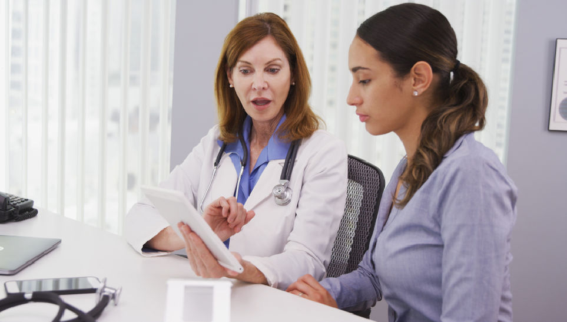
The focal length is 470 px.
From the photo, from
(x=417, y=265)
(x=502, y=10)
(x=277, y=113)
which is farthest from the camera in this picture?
(x=502, y=10)

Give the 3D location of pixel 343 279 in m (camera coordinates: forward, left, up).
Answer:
(1.27, -0.16, -0.32)

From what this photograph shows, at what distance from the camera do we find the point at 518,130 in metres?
2.71

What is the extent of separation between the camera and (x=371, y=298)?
1.28 m

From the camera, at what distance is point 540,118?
8.87 feet

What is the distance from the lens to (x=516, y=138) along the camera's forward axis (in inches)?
107

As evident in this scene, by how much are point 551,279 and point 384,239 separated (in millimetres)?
2143

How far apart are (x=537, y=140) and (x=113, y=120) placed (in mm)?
2529

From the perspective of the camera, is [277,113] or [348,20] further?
[348,20]

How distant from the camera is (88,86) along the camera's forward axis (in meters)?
2.80

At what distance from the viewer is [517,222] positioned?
8.94ft

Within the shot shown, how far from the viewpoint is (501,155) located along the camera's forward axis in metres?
2.78

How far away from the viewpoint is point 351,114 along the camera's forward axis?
2.75m

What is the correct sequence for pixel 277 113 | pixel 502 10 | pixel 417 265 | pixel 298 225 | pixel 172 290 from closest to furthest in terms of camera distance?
pixel 172 290 < pixel 417 265 < pixel 298 225 < pixel 277 113 < pixel 502 10

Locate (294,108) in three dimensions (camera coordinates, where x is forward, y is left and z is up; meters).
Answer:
(1.65, -0.04, 0.19)

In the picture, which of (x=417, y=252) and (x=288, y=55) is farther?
(x=288, y=55)

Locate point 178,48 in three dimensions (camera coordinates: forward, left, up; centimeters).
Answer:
(291, 66, 70)

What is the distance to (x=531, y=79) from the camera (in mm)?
2688

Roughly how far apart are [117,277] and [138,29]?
2124 mm

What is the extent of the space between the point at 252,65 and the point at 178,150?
151cm

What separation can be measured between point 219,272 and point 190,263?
10 centimetres

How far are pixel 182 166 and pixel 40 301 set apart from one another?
2.86ft

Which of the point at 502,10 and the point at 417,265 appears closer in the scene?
the point at 417,265
